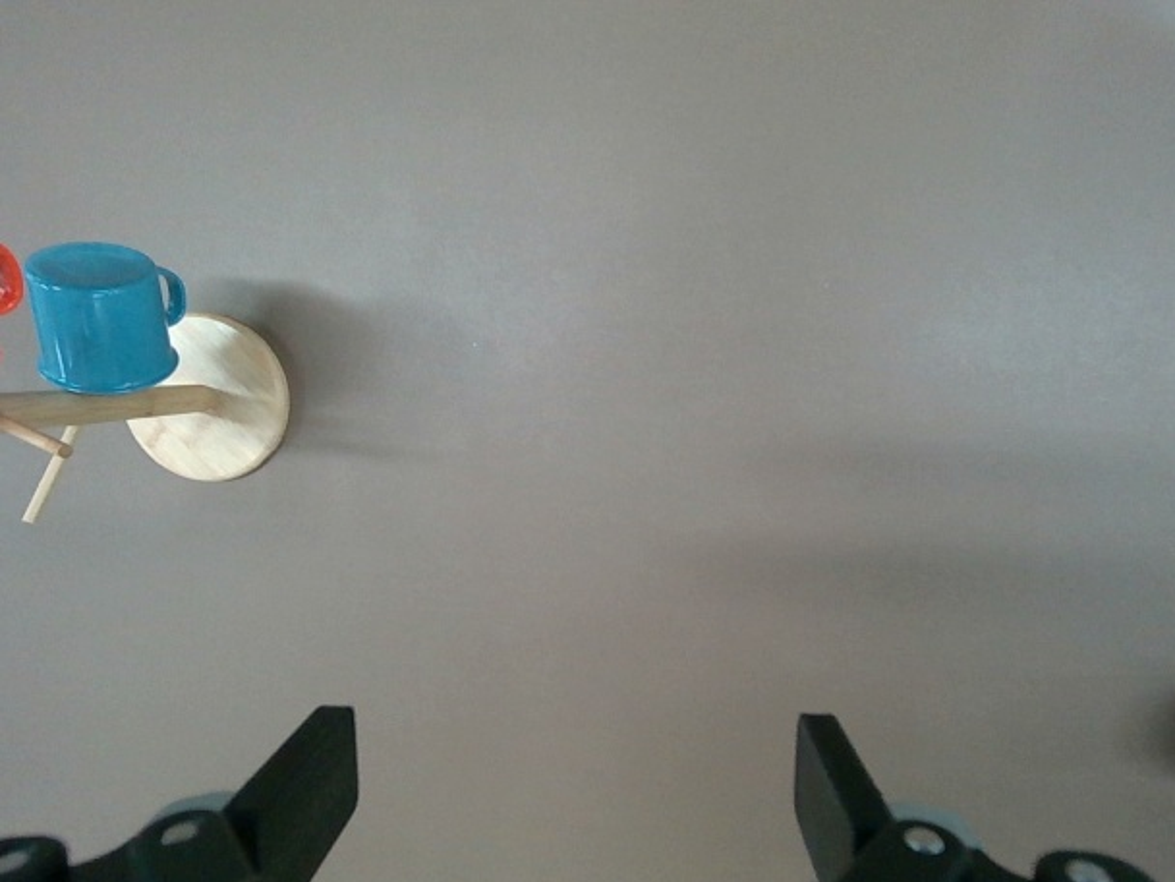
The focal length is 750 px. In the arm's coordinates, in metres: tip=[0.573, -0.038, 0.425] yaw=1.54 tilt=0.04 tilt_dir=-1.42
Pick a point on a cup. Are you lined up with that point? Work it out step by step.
Cup: at (101, 310)
Where the gripper would land: (631, 499)
Gap right in the image ≈ -0.299 m
Gap up in the image ≈ 0.136 m
Image right, in the arm's axes = (cos(yaw), sin(yaw)) = (cos(1.54), sin(1.54)) = (0.031, 1.000)
Image up, in the arm's axes = (-sin(yaw), cos(yaw)) = (-1.000, 0.031)
Move = gap right × image right + gap up × image up = -0.299 × (0.031, 1.000) + 0.136 × (-1.000, 0.031) = (-0.145, -0.295) m
Goal = tip + move = (0.573, -0.038) + (-0.145, -0.295) = (0.428, -0.333) m
Length of the move = √((-0.145)² + (-0.295)²) = 0.329 m
Lined up (within 0.02 m)? 0.329 ≥ 0.02, so no
